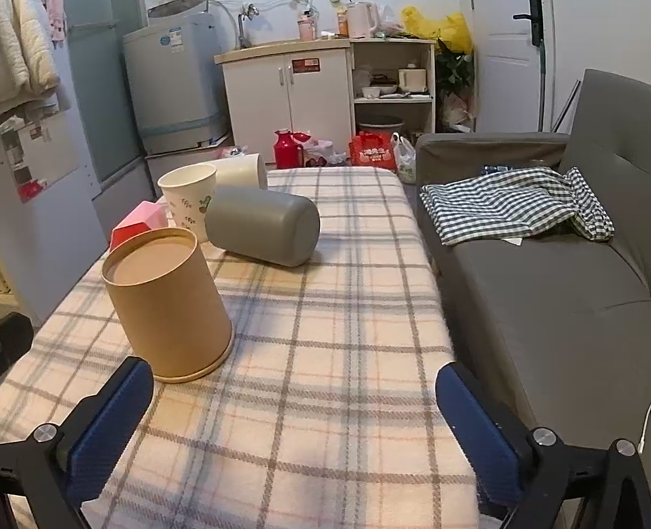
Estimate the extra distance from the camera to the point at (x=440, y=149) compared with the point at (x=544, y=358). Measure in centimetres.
52.3 centimeters
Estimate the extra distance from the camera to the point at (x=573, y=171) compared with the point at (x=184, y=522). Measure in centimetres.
68.2 centimeters
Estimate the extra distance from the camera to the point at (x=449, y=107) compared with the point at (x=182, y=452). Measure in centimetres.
177.6 centimeters
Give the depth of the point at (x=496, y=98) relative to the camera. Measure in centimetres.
158.2 centimeters
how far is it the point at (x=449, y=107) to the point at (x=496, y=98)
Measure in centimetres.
41.3 centimeters
